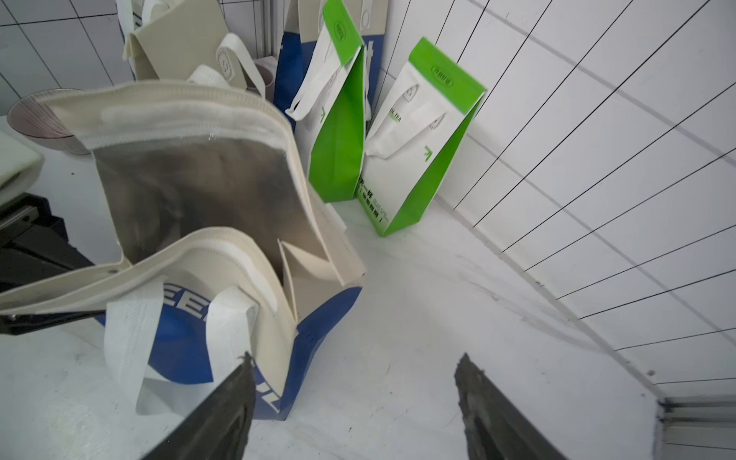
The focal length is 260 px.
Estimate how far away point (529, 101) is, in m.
0.41
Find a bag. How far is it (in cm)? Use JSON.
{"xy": [427, 109], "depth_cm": 33.2}
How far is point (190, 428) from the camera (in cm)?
6.3
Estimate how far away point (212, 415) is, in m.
0.07
